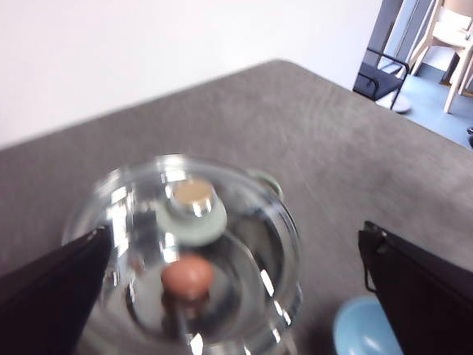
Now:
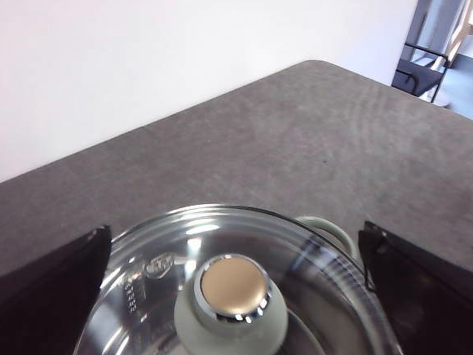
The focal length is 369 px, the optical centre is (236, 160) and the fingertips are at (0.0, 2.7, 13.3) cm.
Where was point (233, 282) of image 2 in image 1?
[193, 192]
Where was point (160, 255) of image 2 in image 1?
[147, 198]
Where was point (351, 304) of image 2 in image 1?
[271, 221]
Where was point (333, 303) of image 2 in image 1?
[258, 223]
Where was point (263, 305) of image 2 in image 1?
[210, 203]
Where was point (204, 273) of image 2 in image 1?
[176, 188]
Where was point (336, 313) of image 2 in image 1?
[260, 230]
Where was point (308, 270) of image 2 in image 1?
[244, 203]
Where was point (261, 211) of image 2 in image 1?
[218, 164]
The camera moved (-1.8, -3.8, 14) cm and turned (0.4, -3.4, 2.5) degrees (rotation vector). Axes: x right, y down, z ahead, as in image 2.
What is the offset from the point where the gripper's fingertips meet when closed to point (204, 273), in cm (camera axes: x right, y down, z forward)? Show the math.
In image 1: (176, 188)
Lens distortion: small
Without the rotation = (176, 188) rotated by (-0.4, 3.4, -2.5) degrees = (200, 192)
Shift in y = 192 - 273 = -81 px
Pixels from centre = 192 - 160 = 32 px
Depth = (focal length × move down - pixels from centre × move ahead) / shift = (369 × (-3.8) - 32 × 14) / (-81) = (-1402.2 - 448) / (-81) = -1850.2 / (-81) = 22.8 cm
Right of the camera = (x - centre x) × depth / focal length = (204 - 236) × 22.8 / 369 = -2.0 cm
Down from the camera = (y - centre y) × depth / focal length = (273 - 160) × 22.8 / 369 = 7.0 cm
Offset = (right, down, depth) - fingertips = (-2.0, 7.0, 22.8) - (0.0, 2.7, 13.3) = (-2.0, 4.3, 9.5) cm
Between the fingers? no
